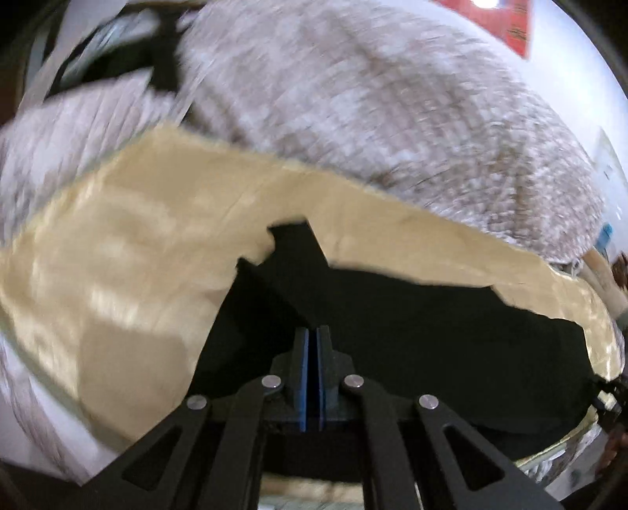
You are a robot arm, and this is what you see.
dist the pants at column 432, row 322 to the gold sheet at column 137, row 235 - 31.2 centimetres
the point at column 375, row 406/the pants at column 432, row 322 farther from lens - The pants at column 432, row 322
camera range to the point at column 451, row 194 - 47.7 centimetres
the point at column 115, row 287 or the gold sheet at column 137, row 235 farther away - The gold sheet at column 137, row 235
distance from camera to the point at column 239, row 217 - 28.3 centimetres
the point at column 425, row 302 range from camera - 22.4 centimetres
